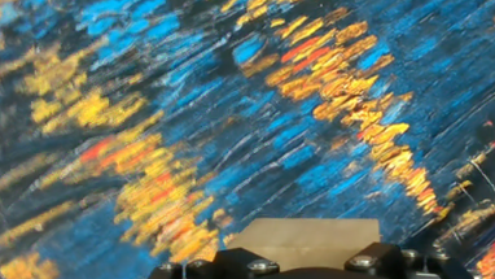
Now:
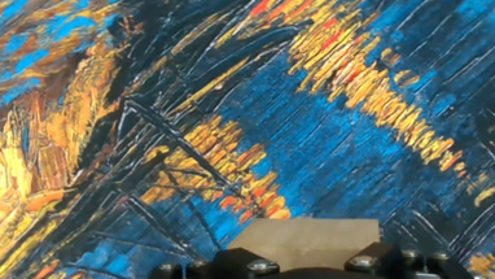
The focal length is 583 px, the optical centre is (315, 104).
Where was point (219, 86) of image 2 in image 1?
[39, 226]
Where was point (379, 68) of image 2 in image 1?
[208, 228]
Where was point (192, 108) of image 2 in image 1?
[10, 244]
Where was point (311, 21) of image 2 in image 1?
[144, 173]
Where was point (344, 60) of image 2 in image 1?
[172, 216]
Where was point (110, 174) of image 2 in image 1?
out of view
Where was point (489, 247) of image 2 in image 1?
out of view
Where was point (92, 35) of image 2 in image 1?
out of view
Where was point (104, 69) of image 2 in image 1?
out of view
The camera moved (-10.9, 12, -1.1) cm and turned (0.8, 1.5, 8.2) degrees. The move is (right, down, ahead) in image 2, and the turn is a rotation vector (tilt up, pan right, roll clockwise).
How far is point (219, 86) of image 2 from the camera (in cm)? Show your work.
Match in image 1: (39, 226)
Lens distortion: small
With the camera's turn undone = (39, 226) rotated by (-0.8, -1.5, -8.2) degrees = (40, 276)
Parallax in y = 276 − 86 = 190 px
Pixels from centre = 276 − 104 = 172 px
Depth = (focal length × move down − pixels from centre × move ahead) / parallax = (583 × 12 − 172 × (-1.1)) / 190 = (6996 − (-189.2)) / 190 = 7185.2 / 190 = 37.8 cm
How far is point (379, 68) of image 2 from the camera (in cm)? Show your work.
Match in image 1: (208, 228)
Lens distortion: small
With the camera's turn undone = (208, 228) rotated by (-0.8, -1.5, -8.2) degrees = (211, 252)
Parallax in y = 252 − 68 = 184 px
Pixels from centre = 252 − 104 = 148 px
Depth = (focal length × move down − pixels from centre × move ahead) / parallax = (583 × 12 − 148 × (-1.1)) / 184 = (6996 − (-162.8)) / 184 = 7158.8 / 184 = 38.9 cm
